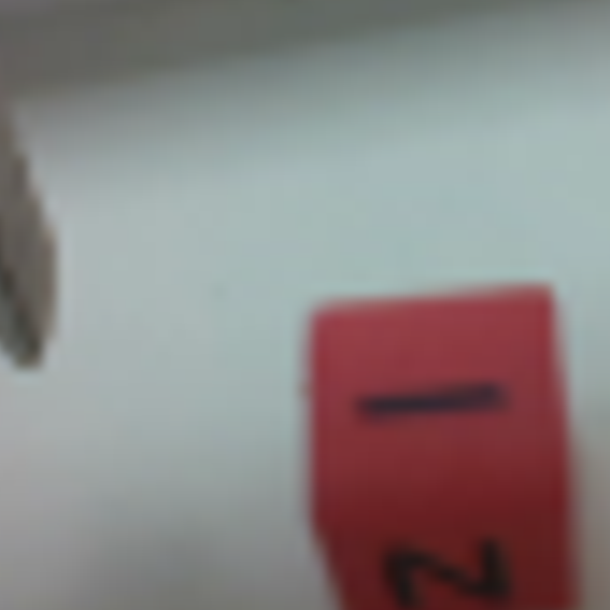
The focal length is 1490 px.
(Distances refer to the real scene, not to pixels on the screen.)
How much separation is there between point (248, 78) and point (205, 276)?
0.142 ft

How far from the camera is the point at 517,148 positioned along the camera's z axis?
258 mm

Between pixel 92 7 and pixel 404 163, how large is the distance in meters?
0.073

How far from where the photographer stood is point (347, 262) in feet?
0.827

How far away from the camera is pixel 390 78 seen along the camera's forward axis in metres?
0.271

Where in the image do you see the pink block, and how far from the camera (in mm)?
(432, 461), 188 mm

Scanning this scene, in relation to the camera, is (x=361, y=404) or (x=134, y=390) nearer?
(x=361, y=404)

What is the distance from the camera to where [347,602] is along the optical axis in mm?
207

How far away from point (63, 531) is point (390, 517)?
2.67 inches

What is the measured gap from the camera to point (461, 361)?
0.635 feet

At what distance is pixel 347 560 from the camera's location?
19.6 centimetres

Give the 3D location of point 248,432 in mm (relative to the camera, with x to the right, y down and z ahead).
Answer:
(-9, 20, 239)

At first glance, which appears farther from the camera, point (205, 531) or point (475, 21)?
point (475, 21)

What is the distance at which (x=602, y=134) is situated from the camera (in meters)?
0.256

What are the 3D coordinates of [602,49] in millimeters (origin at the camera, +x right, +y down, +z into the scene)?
(54, -46, 266)

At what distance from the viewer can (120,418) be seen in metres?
0.244

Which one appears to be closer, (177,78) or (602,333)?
(602,333)

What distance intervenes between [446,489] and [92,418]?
78 millimetres
